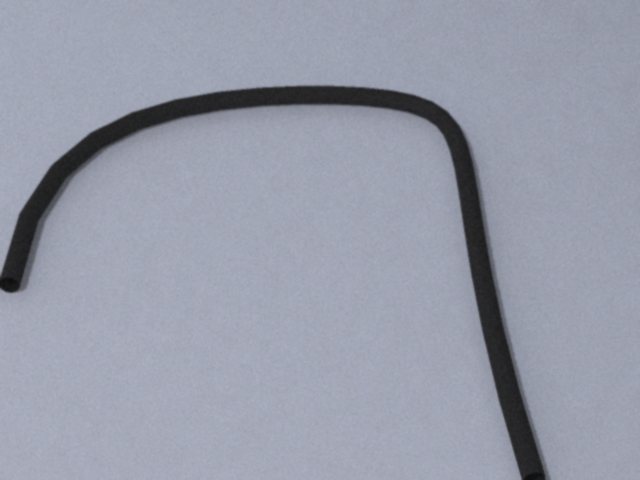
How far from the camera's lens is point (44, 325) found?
49.2 centimetres

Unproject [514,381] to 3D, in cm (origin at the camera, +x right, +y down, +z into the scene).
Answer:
(5.4, 4.0, 47.2)

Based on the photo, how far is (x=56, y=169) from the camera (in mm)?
537

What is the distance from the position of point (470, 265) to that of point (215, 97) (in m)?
0.11

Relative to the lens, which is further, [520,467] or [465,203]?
[465,203]

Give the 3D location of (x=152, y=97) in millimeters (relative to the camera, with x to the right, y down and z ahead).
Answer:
(-57, -49, 578)

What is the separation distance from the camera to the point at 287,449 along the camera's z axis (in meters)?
0.46

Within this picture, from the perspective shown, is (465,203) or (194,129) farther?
(194,129)

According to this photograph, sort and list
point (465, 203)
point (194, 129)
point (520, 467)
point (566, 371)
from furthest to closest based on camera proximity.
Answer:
point (194, 129), point (465, 203), point (566, 371), point (520, 467)

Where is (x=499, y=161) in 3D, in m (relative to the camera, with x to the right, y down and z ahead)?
(0.059, -0.026, 0.556)

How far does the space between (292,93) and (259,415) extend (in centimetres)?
14.4

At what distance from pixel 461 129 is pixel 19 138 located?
0.15 meters

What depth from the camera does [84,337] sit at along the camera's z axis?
1.604ft

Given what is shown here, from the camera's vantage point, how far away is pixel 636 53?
0.61 m

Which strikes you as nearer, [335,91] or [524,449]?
[524,449]

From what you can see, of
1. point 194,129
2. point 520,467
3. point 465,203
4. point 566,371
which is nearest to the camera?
point 520,467

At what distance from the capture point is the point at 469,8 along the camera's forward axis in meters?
0.62

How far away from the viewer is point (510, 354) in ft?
1.58

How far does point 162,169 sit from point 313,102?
60mm

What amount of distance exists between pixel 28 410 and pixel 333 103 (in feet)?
0.55

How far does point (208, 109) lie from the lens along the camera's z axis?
56.9 cm

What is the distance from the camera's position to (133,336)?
0.49 m

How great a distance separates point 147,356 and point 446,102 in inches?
6.17
